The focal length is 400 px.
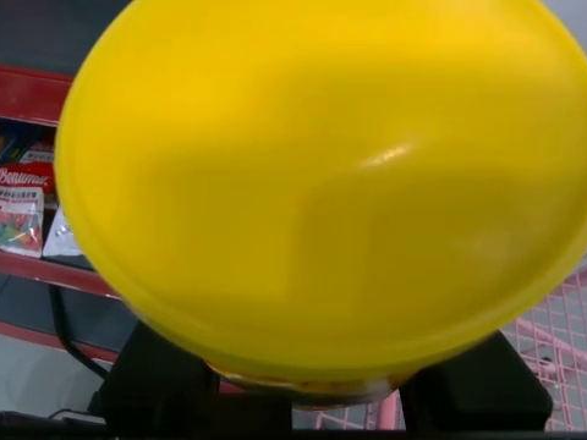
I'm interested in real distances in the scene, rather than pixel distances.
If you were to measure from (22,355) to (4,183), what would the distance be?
0.582m

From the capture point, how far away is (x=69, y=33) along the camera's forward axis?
0.289 m

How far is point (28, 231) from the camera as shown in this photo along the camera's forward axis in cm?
66.0

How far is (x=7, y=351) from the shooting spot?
1.021 metres

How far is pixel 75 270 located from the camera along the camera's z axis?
0.654 metres

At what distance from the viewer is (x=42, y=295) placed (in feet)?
3.373

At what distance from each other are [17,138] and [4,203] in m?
0.157

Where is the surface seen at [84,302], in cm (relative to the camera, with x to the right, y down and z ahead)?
(-55.1, 21.8, 102.5)

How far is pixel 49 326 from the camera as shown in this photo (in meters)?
0.995

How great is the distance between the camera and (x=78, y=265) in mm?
654

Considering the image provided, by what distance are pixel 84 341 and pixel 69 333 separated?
0.163ft

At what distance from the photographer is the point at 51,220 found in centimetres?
67.6

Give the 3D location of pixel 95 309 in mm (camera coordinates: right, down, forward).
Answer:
(-517, 236, 1018)

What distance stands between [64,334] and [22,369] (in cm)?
16.6

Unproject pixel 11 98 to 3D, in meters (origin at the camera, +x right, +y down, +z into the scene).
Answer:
(-0.206, -0.089, 0.280)

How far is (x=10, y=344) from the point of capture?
1031 millimetres
